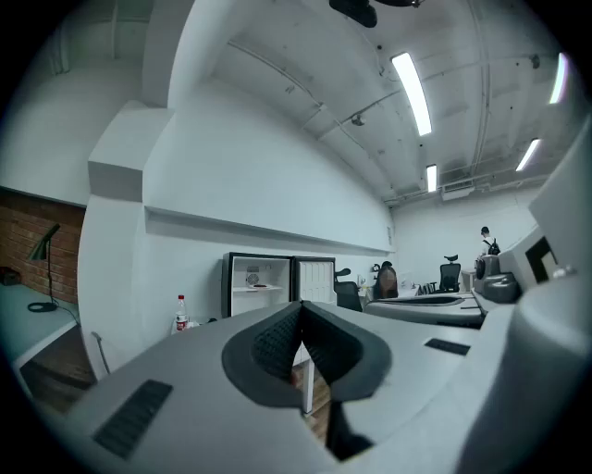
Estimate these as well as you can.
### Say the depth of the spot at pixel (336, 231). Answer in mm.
1783 mm.

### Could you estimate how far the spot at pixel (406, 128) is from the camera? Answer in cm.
164.6 cm.

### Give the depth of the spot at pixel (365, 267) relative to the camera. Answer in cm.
256.9 cm.

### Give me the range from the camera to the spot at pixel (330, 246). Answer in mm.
1899 mm.

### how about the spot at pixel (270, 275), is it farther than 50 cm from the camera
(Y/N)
Y.

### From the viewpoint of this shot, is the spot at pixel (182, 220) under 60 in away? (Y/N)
Y.

